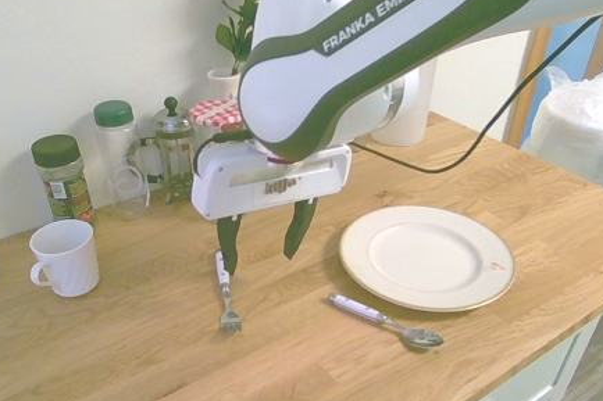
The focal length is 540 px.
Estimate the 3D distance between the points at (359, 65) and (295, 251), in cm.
37.1
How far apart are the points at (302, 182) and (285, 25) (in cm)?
19.2
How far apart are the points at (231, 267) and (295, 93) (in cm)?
31.3
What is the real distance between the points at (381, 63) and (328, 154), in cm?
26.1
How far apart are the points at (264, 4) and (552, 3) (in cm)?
27.1
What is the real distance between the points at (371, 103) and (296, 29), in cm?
11.1
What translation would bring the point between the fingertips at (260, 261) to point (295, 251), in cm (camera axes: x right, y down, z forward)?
4.6, -1.3, 0.7
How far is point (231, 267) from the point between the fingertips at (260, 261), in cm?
5.0
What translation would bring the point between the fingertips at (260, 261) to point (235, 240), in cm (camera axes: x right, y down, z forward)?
-2.8, -2.6, -6.1
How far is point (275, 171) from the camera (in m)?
0.619
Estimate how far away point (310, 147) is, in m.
0.438
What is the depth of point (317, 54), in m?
0.396
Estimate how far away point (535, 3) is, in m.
0.323
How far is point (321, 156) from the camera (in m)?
0.623
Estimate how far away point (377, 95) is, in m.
0.461
